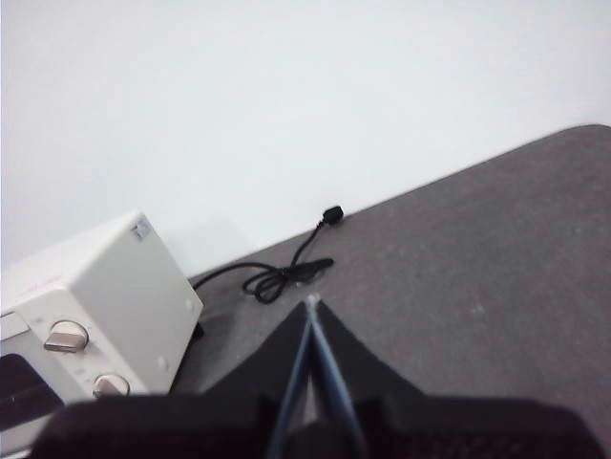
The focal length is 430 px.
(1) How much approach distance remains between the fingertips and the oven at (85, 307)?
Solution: Roughly 0.254 m ahead of the tips.
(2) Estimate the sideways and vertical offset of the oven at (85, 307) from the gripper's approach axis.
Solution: Move the gripper 0.223 m to the left and 0.154 m down.
